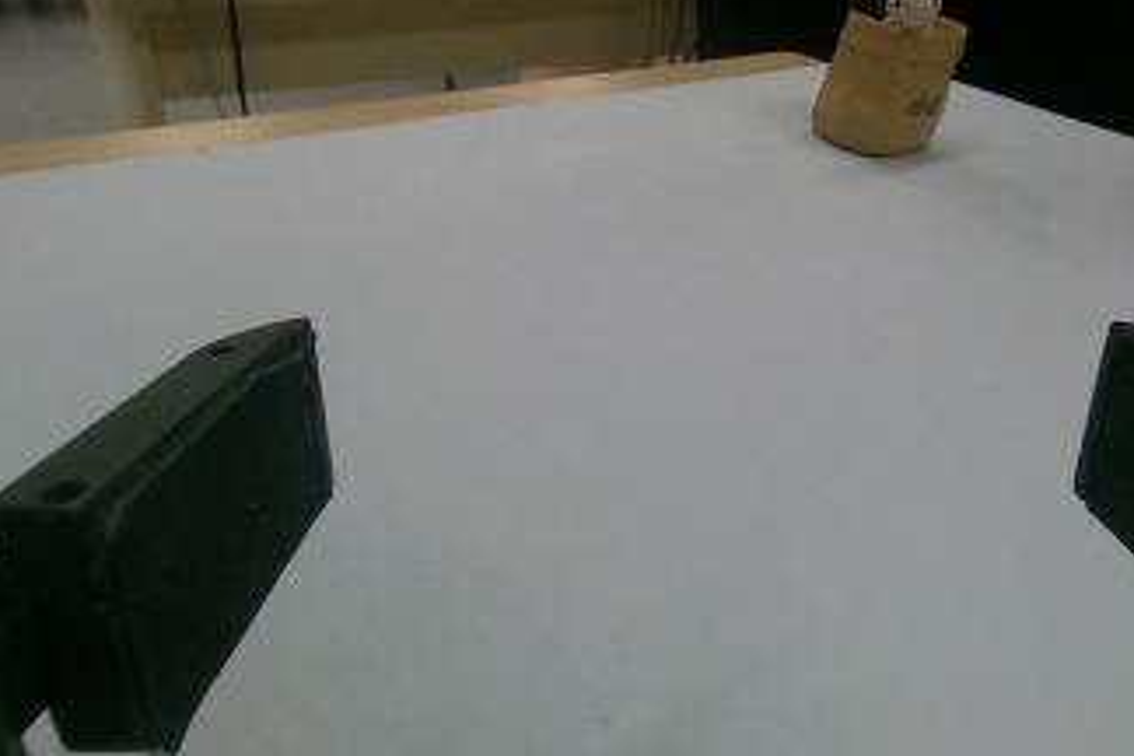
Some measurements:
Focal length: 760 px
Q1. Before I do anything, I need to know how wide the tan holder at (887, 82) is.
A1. 71 millimetres, roughly.

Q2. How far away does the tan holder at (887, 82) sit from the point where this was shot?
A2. 453 millimetres.

